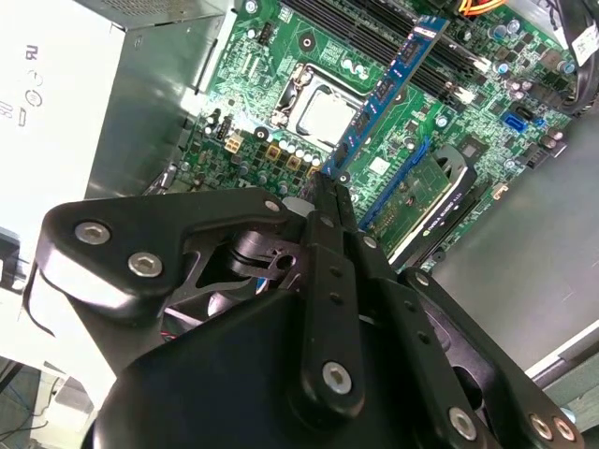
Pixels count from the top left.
In this photo, of the surface at x=299, y=274 and the surface at x=329, y=179, the more distant one is the surface at x=329, y=179.
The picture puts the surface at x=81, y=369 at a depth of 75 millimeters.
Out of the surface at x=181, y=218 and the surface at x=252, y=184, closest to the camera is the surface at x=181, y=218.
Depth-wise, of the surface at x=34, y=230 and the surface at x=369, y=180, the nearer is the surface at x=34, y=230.
